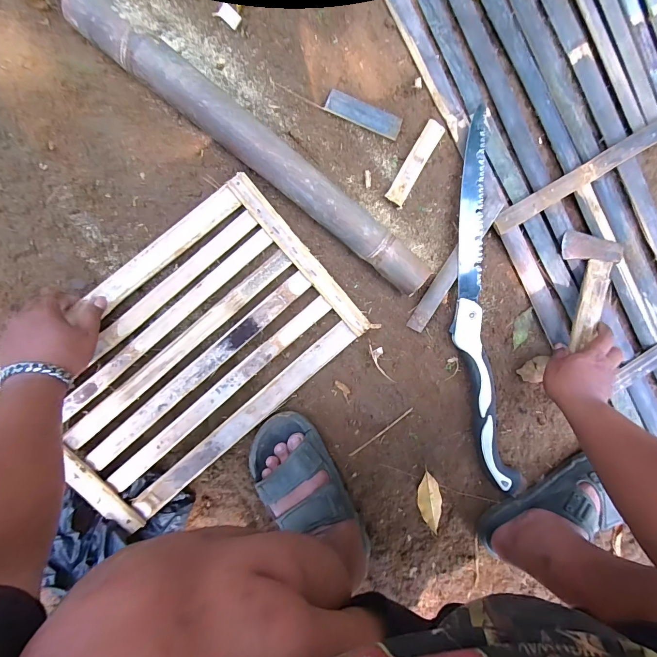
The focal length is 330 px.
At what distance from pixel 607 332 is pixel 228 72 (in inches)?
25.93

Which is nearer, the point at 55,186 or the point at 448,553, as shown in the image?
the point at 55,186

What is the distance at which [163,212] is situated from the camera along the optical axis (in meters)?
0.498

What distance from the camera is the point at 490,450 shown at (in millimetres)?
530

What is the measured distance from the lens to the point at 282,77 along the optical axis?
1.567 feet

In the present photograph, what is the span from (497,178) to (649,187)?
0.263 metres

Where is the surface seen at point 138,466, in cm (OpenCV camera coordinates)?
(-27.2, 19.8, 51.2)

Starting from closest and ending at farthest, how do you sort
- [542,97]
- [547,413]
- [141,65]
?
1. [141,65]
2. [542,97]
3. [547,413]

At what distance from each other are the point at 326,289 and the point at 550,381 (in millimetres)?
348

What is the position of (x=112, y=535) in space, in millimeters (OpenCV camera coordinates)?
(-298, 287, 498)

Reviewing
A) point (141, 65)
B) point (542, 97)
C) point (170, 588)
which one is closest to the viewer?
point (170, 588)

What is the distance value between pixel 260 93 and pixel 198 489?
60.0 centimetres

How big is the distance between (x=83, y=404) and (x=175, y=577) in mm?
393

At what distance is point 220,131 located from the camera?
17.35 inches

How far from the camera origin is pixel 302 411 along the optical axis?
0.542 m

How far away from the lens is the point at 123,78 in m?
0.468

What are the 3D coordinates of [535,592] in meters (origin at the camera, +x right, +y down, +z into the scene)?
(0.374, 0.472, 0.585)

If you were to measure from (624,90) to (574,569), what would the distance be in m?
0.698

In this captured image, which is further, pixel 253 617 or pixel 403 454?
pixel 403 454

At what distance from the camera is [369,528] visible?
0.577 meters

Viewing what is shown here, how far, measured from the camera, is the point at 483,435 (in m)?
0.528

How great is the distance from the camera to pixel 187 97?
0.430 metres

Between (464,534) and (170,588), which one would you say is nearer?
(170,588)
